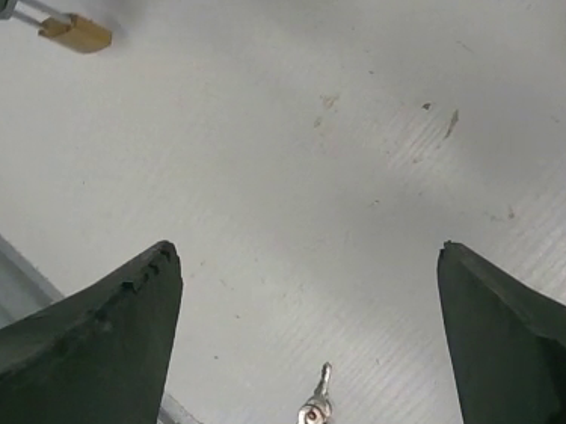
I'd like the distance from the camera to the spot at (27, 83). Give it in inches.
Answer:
approx. 15.1in
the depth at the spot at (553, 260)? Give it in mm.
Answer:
approx. 295mm
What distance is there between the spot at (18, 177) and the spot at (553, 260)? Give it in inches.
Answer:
approx. 12.9in
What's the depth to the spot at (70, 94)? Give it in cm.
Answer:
approx. 37.4cm
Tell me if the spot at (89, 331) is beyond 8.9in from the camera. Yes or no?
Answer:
no
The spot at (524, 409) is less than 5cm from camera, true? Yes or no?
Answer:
no
